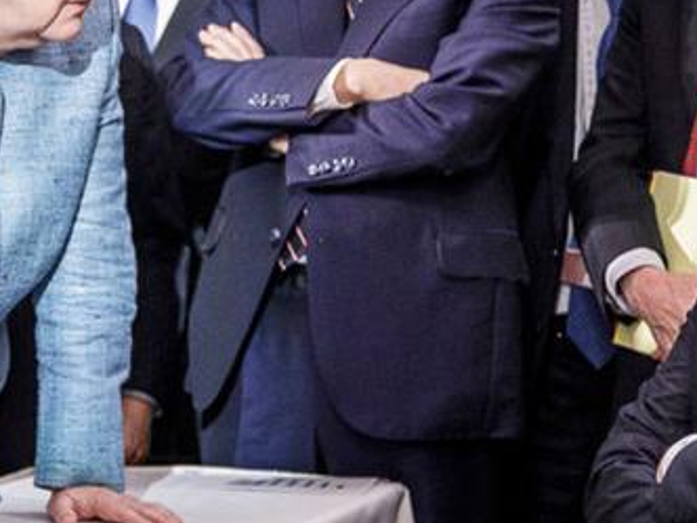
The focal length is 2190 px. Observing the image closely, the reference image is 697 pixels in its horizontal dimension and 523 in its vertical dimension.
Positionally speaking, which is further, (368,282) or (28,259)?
(368,282)

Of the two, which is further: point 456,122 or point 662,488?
point 456,122

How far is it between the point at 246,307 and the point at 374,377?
0.75 ft

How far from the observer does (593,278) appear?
10.2 feet

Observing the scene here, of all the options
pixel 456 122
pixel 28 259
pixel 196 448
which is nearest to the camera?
pixel 28 259

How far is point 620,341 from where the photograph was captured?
3.07 meters

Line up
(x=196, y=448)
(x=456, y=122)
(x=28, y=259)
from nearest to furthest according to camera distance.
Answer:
(x=28, y=259) < (x=456, y=122) < (x=196, y=448)

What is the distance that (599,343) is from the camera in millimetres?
3304

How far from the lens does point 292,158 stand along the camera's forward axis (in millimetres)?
3095

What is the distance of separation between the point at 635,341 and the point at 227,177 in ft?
2.17

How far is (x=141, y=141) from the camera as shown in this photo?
3.32 m

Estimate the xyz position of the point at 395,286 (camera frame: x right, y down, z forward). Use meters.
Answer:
(0.06, 0.03, 3.06)

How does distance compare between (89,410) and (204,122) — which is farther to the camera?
(204,122)

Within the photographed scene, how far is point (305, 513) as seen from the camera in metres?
2.51

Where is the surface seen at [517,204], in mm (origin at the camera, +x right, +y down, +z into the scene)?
(255, -87, 3359)

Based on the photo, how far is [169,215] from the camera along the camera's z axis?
3.33 metres

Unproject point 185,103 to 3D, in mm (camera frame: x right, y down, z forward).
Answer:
(-238, -231, 3203)

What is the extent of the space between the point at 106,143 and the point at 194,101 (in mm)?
688

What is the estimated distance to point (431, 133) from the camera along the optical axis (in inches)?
119

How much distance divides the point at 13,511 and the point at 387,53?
1028 millimetres

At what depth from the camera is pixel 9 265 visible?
2375mm

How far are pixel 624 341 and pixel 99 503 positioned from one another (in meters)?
0.94

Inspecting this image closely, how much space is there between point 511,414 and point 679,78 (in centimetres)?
53
